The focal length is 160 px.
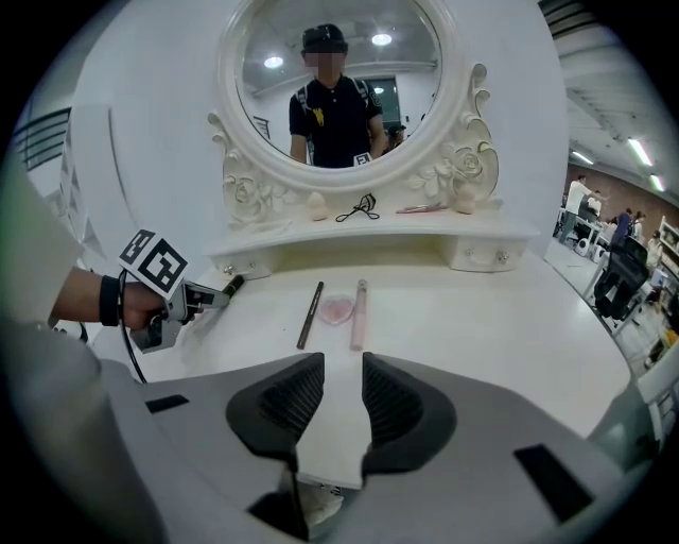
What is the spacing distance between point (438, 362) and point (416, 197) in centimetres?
31.7

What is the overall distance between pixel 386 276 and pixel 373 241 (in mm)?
119

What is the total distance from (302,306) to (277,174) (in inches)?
11.56

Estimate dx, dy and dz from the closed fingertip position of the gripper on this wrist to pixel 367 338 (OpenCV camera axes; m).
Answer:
(0.040, 0.029, 0.088)

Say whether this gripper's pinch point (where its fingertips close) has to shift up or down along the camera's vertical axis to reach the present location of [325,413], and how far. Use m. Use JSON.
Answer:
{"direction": "down", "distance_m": 0.085}

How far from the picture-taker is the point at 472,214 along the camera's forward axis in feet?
0.867

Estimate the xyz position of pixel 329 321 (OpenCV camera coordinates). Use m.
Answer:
(-0.018, 0.068, 0.221)

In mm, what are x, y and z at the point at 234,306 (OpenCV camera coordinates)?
(-216, 67, 286)

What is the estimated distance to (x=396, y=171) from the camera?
11.13 inches

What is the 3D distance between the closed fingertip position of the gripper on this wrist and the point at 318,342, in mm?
103

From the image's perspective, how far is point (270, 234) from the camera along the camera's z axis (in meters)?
0.313

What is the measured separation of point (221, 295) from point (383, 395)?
0.325m

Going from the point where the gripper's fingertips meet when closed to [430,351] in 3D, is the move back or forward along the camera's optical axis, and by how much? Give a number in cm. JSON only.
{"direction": "forward", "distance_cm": 5.6}

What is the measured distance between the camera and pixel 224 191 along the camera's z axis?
351 mm

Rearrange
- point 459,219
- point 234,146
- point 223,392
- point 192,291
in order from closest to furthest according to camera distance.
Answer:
point 223,392 → point 192,291 → point 459,219 → point 234,146

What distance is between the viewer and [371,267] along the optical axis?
32.3cm

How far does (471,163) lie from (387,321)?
13.75 inches

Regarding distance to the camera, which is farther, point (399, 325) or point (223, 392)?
point (399, 325)

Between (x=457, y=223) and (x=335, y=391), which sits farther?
(x=457, y=223)

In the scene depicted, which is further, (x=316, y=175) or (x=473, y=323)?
(x=316, y=175)

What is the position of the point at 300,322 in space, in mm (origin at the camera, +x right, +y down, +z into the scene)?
(-62, 74, 233)

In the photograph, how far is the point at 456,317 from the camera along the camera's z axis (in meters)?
0.190

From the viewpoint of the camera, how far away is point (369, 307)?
9.30 inches

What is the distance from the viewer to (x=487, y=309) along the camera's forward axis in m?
0.185

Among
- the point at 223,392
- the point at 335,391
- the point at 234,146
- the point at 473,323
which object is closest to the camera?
the point at 223,392

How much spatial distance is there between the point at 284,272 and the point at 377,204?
26.1 centimetres

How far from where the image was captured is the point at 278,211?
37.9 cm
